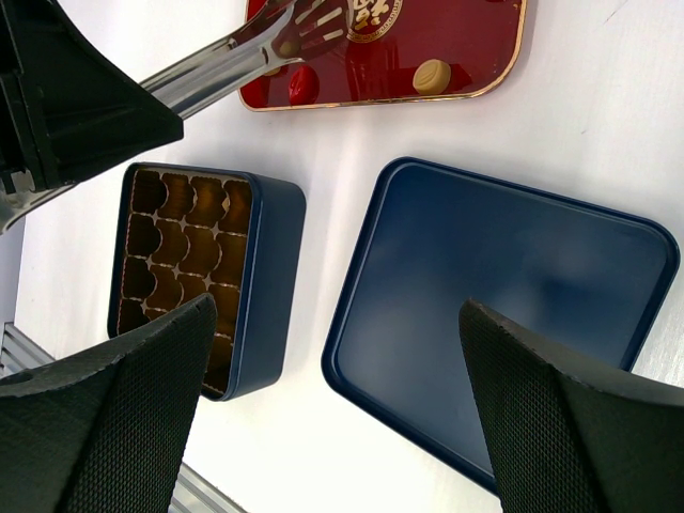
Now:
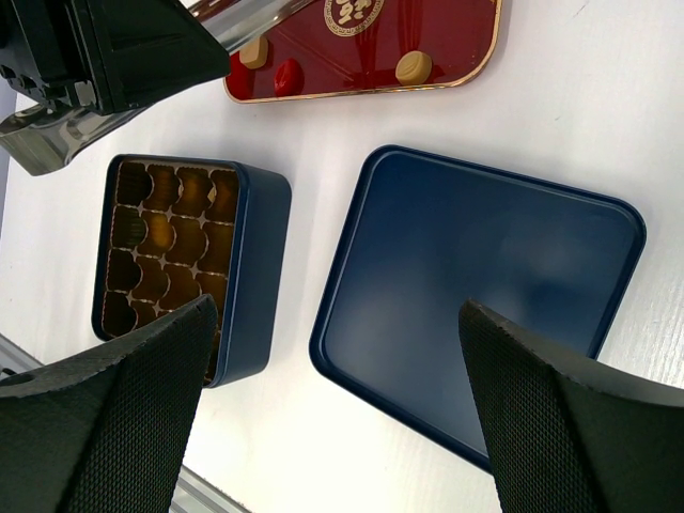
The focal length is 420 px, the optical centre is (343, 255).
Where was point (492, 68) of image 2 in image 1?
[514, 77]
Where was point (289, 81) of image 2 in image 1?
[303, 89]
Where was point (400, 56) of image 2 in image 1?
[418, 64]
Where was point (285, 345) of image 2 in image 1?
[299, 359]
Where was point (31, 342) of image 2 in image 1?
[51, 344]
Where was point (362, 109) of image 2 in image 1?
[378, 119]
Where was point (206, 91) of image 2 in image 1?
[222, 98]
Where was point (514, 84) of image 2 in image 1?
[537, 95]
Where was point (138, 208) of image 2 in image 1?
[153, 217]
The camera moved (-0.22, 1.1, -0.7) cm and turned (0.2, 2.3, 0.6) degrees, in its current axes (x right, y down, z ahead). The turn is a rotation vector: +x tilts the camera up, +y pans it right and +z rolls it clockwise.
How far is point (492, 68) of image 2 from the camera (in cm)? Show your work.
Match in image 1: (514, 77)
Lens distortion: small
Corrected for the turn = (514, 77) rotated by (-0.2, -2.3, -0.6) degrees = (493, 80)
Disparity in y = 80 - 68 = 12 px
Pixels from centre = 80 - 255 = -175 px
Depth = (focal length × move down - pixels from centre × move ahead) / disparity = (420 × 1.1 - (-175) × (-0.7)) / 12 = (462 - 122.5) / 12 = 339.5 / 12 = 28.3 cm
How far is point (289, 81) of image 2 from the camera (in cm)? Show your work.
Match in image 1: (303, 89)
Lens distortion: small
Corrected for the turn = (303, 89) rotated by (-0.2, -2.3, -0.6) degrees = (284, 90)
Disparity in y = 90 - 81 = 9 px, too small to triangulate
Depth ≈ 35.1 cm
